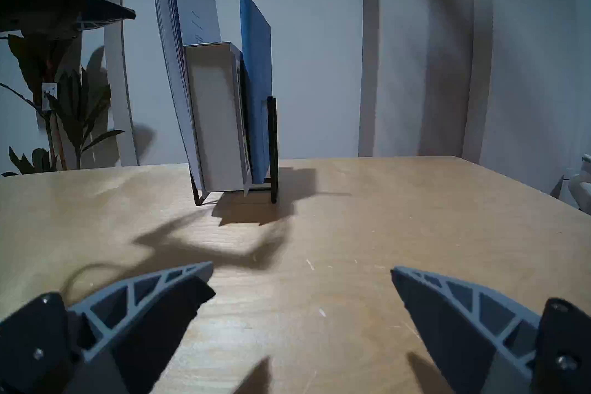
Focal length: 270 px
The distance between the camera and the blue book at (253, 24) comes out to 274 mm.
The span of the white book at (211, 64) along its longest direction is 145 mm.
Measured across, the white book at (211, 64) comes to 50 mm.
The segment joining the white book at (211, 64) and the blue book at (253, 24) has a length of 78 mm.
